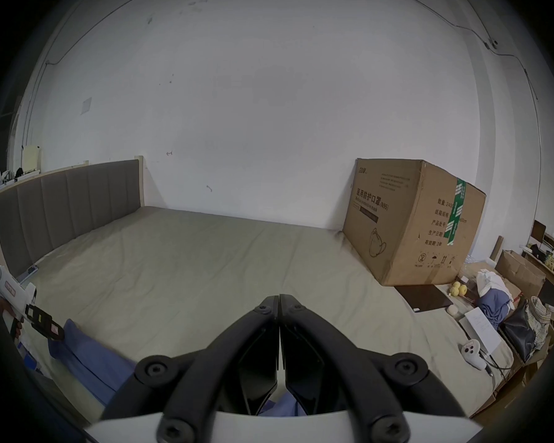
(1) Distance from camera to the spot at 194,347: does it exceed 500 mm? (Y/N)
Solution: N
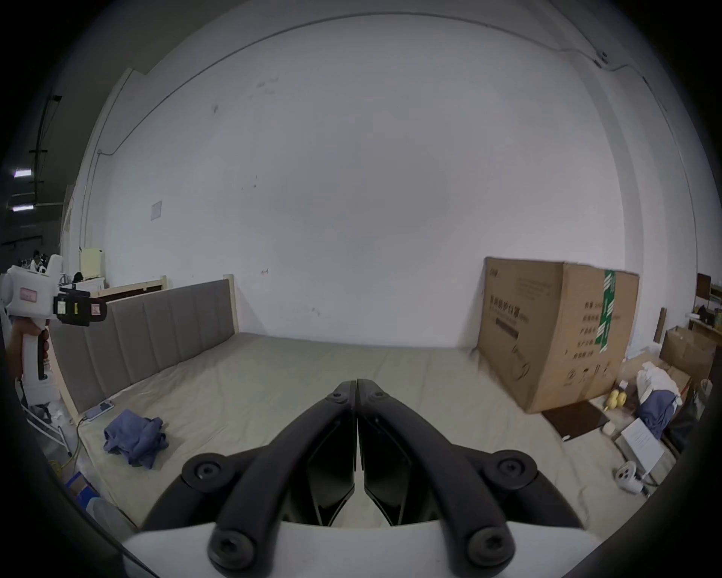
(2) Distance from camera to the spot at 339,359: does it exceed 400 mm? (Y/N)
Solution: Y
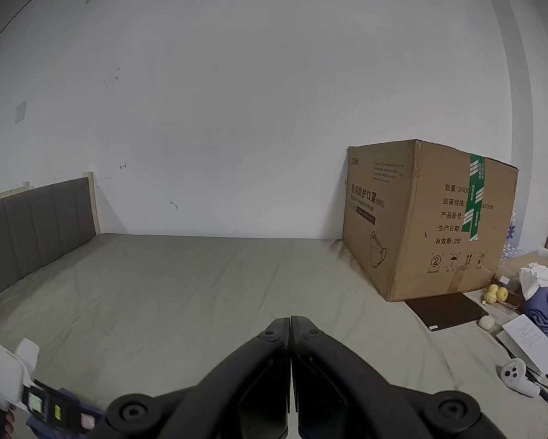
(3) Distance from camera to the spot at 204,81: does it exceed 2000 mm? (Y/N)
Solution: N
